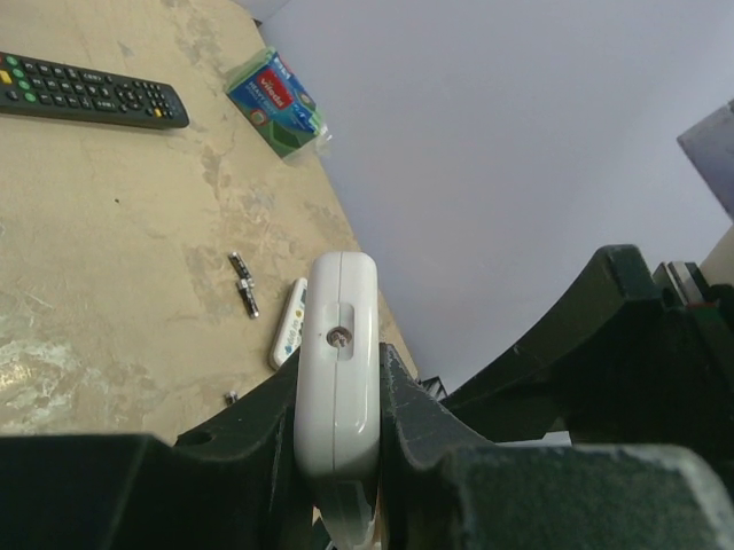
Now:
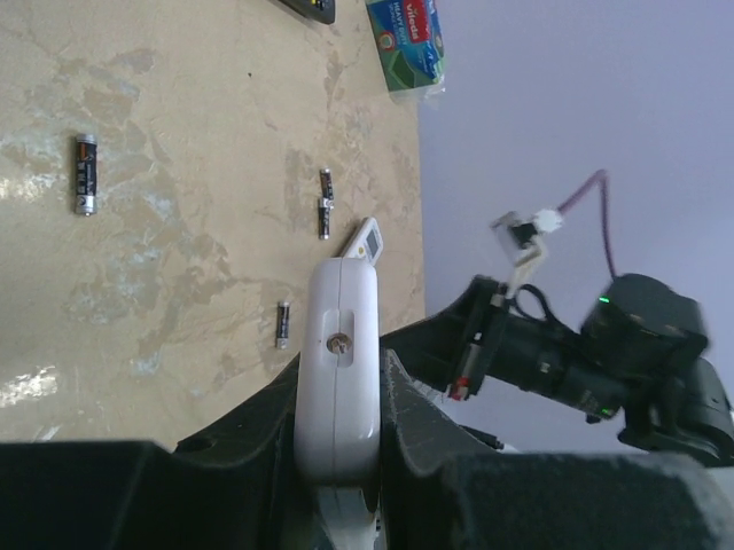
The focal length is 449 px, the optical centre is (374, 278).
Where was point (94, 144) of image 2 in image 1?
out of view
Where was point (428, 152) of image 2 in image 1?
[348, 196]
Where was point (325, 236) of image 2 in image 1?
[255, 314]
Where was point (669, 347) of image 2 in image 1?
moved
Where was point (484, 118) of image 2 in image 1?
[383, 145]
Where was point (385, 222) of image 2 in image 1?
hidden
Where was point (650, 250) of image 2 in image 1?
[580, 201]
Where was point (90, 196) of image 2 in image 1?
out of view
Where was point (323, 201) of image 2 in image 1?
[242, 282]
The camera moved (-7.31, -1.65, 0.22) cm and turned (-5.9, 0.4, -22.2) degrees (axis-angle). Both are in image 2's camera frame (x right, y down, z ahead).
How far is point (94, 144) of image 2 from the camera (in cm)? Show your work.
In image 1: out of view, so can't triangulate
Estimated depth ≈ 24.0 cm
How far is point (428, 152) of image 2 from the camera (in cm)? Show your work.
In image 1: (348, 196)
Lens distortion: small
Corrected for the turn = (348, 196) rotated by (5.9, -0.4, 22.2) degrees = (387, 144)
Disparity in x = 387 − 428 = -41 px
Pixels from centre = 387 − 374 = 13 px
Depth = (focal length × move right − pixels from centre × move ahead) / disparity = (449 × (-7.31) − 13 × 0.22) / (-41) = (-3282.19 − 2.86) / (-41) = -3285.05 / (-41) = 80.1 cm
